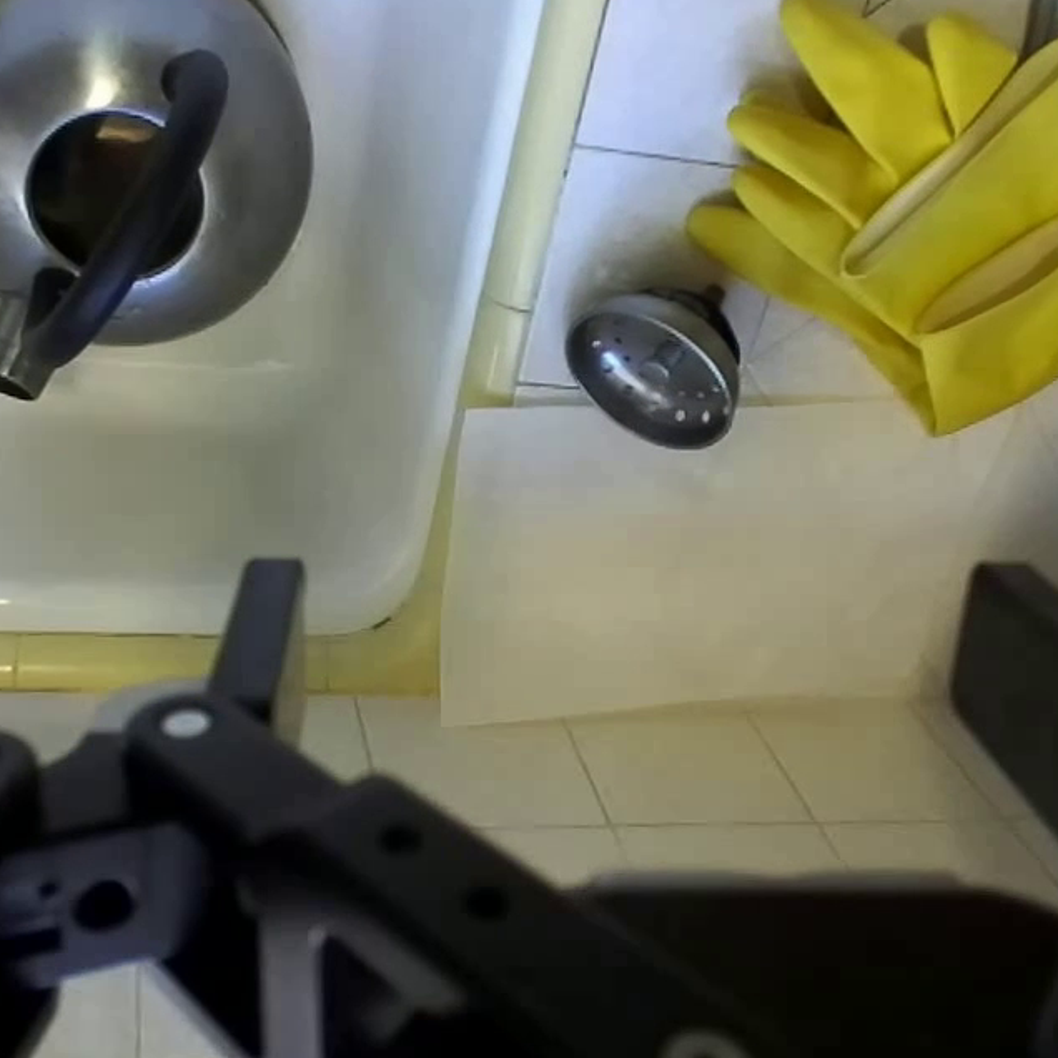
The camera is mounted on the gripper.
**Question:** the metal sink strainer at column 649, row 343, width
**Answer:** roughly 7.4cm

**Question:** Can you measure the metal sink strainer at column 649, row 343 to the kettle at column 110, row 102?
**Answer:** roughly 25.1cm

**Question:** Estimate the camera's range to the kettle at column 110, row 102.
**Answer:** roughly 52.0cm

